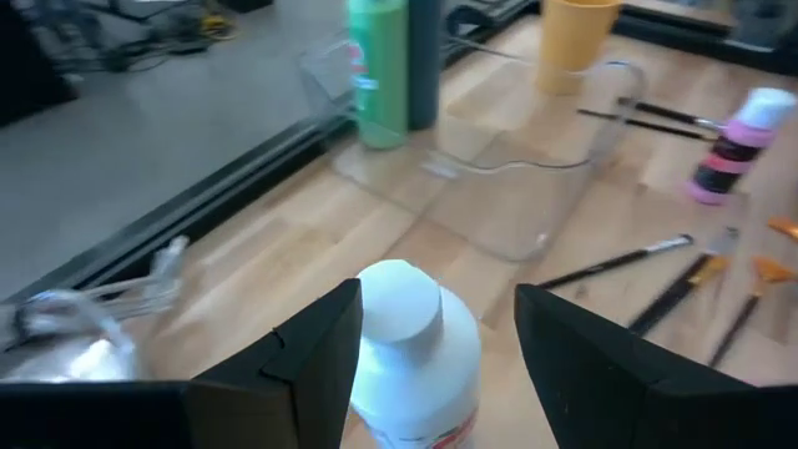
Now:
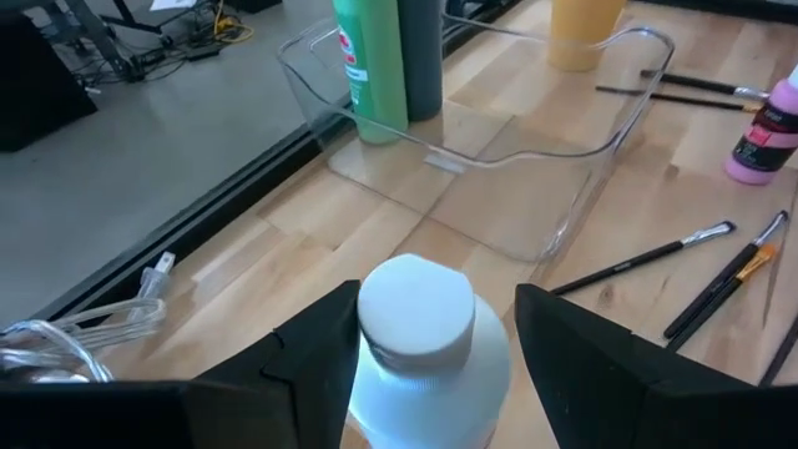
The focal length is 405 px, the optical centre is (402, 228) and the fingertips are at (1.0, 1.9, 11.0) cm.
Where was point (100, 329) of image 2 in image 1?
[118, 303]
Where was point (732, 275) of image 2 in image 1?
[685, 279]
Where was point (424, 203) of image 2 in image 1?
[420, 205]
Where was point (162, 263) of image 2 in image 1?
[175, 246]
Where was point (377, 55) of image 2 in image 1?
[384, 67]
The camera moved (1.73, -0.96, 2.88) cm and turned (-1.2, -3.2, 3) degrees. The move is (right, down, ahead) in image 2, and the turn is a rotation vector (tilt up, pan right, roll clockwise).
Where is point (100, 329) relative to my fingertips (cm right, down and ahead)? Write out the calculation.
Same point in image 1: (118, 303)
Lens distortion: small
With the camera's turn undone = (118, 303) rotated by (1.2, 3.2, -3) degrees = (155, 305)
Parallax in x = 155 - 100 = 55 px
Pixels from centre = 155 - 402 = -247 px
Depth = (focal length * move right - pixels from centre * move ahead) / parallax = (405 * 1.73 - (-247) * 2.88) / 55 = (700.65 - (-711.36)) / 55 = 1412.01 / 55 = 25.7 cm
Right of the camera ≈ -19.5 cm
Down from the camera ≈ 6.5 cm
Offset = (right, down, depth) - fingertips = (-19.5, 6.5, 25.7) - (1.0, 1.9, 11.0) = (-20.5, 4.6, 14.7) cm
If I closed now, would that point be between the fingertips? no
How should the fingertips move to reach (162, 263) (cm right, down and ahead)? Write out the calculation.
Same point in image 1: (175, 246)
Lens distortion: small
With the camera's turn undone = (175, 246) rotated by (1.2, 3.2, -3) degrees = (205, 248)
Parallax in x = 205 - 162 = 43 px
Pixels from centre = 205 - 402 = -197 px
Depth = (focal length * move right - pixels from centre * move ahead) / parallax = (405 * 1.73 - (-197) * 2.88) / 43 = (700.65 - (-567.36)) / 43 = 1268.01 / 43 = 29.5 cm
Right of the camera = (x - centre x) * depth / focal length = (162 - 402) * 29.5 / 405 = -17.5 cm
Down from the camera = (y - centre y) * depth / focal length = (263 - 228) * 29.5 / 405 = 2.5 cm
Offset = (right, down, depth) - fingertips = (-17.5, 2.5, 29.5) - (1.0, 1.9, 11.0) = (-18.5, 0.6, 18.5) cm
If I closed now, would that point be between the fingertips? no
